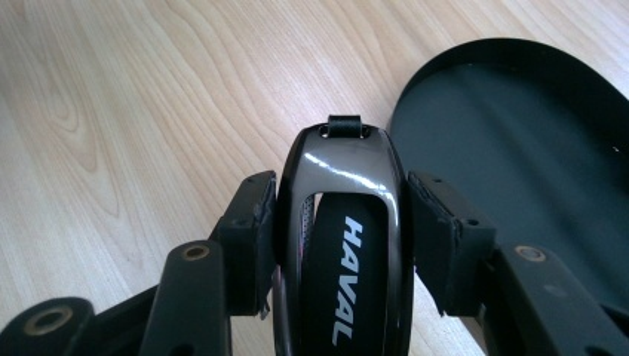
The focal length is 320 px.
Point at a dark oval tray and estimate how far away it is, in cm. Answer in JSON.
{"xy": [509, 123], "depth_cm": 23.1}
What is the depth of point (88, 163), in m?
0.234
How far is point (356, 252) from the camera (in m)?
0.082
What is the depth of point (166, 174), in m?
0.230
